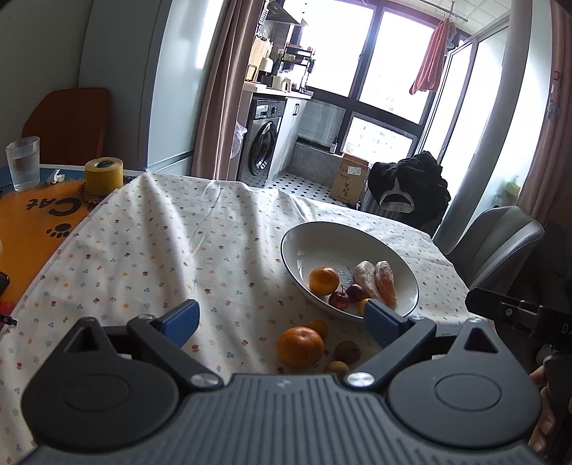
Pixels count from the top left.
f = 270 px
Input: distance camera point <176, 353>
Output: around 6.9 cm
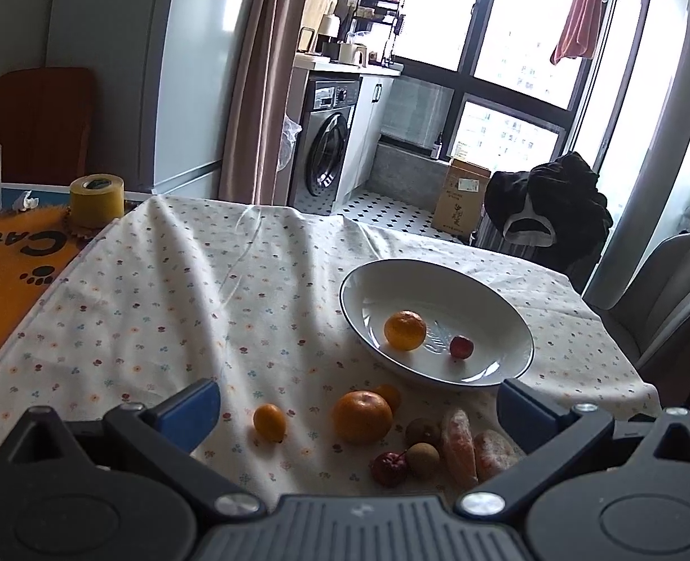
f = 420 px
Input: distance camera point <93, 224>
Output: around 48.4 cm
